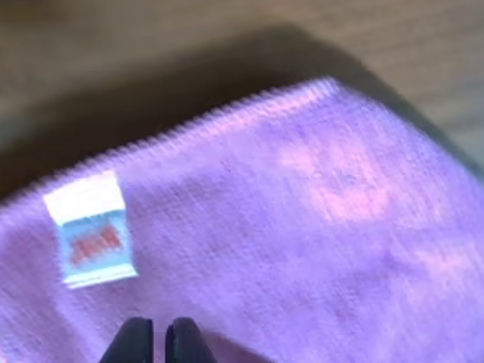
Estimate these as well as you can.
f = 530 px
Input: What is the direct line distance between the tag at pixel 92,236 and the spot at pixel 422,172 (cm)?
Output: 11.2 cm
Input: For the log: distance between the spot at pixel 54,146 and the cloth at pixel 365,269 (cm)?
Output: 12.0 cm
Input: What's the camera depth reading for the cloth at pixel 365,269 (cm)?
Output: 20.4 cm
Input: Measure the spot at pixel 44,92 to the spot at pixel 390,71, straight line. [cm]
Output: 11.3 cm
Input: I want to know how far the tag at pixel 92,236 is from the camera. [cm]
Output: 15.6 cm
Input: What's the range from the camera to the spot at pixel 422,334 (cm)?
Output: 22.4 cm
